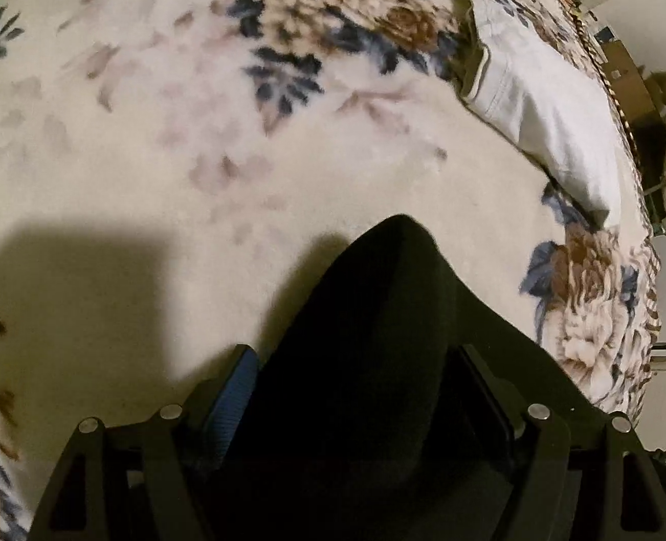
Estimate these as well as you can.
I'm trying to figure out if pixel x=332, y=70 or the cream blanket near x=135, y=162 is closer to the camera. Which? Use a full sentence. Between pixel x=332, y=70 and the cream blanket near x=135, y=162, the one more in the foreground is the cream blanket near x=135, y=162.
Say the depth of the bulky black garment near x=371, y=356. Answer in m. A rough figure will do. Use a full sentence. The bulky black garment near x=371, y=356 is at a depth of 0.10 metres.
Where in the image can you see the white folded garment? x=545, y=121
